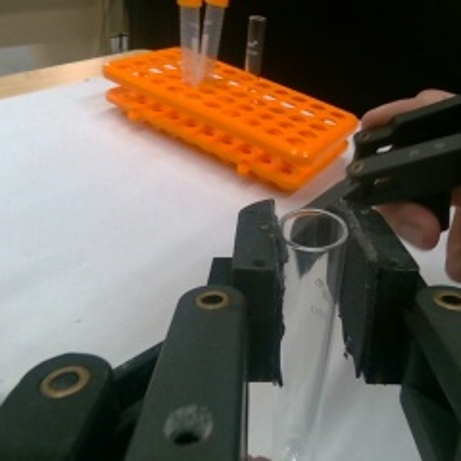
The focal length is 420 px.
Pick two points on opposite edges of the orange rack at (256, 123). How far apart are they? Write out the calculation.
Real size ≈ 24.7 cm
Edge pixels: (103, 68), (334, 158)
Size in pixels = √((334 - 103)² + (158 - 68)²) = 248 px
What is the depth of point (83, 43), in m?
1.696
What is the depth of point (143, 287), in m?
0.266
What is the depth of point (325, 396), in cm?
22.7
